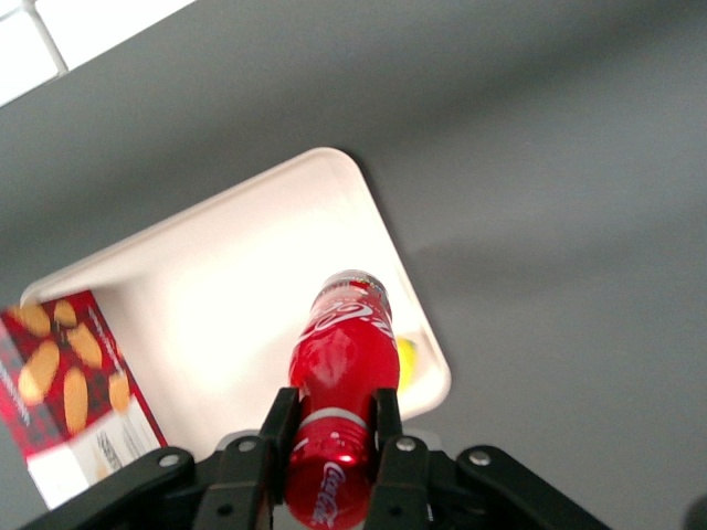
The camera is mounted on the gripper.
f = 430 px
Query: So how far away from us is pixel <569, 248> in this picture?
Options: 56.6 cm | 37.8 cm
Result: 37.8 cm
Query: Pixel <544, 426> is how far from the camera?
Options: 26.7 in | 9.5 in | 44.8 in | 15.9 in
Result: 15.9 in
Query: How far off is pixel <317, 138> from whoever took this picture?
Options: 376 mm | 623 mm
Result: 376 mm
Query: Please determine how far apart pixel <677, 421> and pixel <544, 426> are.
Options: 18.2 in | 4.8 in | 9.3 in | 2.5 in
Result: 4.8 in
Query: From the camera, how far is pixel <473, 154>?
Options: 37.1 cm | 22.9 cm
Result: 37.1 cm
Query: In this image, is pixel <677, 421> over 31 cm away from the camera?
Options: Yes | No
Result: Yes
